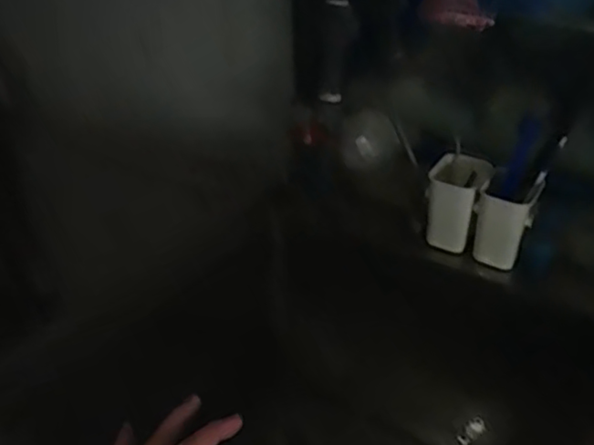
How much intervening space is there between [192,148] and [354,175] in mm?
476

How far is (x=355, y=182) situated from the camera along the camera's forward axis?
3.351 feet

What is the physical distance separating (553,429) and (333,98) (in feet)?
2.02

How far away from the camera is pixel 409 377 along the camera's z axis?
110.0 cm

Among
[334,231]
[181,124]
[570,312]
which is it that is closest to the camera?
[570,312]

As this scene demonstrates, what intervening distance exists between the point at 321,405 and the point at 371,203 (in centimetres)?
38.1

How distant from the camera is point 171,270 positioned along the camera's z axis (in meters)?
1.44

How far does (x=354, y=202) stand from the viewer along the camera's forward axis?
1.03 meters

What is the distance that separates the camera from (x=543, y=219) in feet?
2.88

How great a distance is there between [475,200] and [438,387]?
359 millimetres

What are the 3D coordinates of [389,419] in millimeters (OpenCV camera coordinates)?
(157, 336, 1134)

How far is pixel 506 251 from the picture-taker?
909 millimetres

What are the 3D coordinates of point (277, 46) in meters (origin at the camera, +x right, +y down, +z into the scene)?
(-0.036, -0.330, 1.247)

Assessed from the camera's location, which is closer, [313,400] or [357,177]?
[357,177]

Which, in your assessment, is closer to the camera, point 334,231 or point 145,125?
point 334,231

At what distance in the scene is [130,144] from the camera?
146.6 centimetres

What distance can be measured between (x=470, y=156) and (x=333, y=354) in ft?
1.33

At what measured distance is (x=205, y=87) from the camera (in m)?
1.26

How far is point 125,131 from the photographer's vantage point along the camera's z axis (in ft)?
4.73

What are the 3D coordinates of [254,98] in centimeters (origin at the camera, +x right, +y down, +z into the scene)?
(-8.0, -23.0, 124.3)

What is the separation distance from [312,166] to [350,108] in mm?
109

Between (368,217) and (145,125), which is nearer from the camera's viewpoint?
(368,217)

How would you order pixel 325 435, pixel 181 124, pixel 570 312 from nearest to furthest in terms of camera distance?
pixel 570 312 → pixel 325 435 → pixel 181 124
